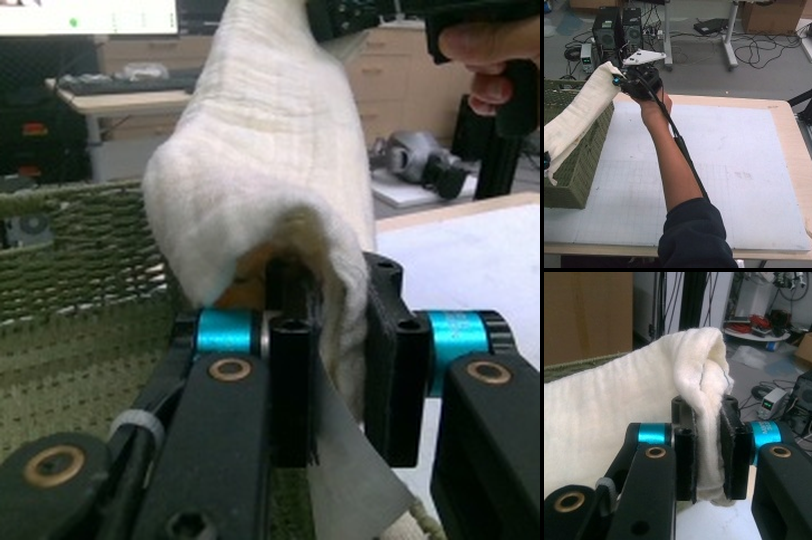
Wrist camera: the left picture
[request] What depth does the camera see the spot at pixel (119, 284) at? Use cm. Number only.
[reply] 44.6
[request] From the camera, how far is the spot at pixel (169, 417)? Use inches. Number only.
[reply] 2.8
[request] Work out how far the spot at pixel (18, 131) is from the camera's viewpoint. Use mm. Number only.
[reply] 2545
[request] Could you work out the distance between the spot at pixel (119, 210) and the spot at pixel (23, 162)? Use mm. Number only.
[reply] 2575
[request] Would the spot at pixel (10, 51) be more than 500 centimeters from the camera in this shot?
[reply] No
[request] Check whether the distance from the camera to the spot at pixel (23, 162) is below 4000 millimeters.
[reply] Yes
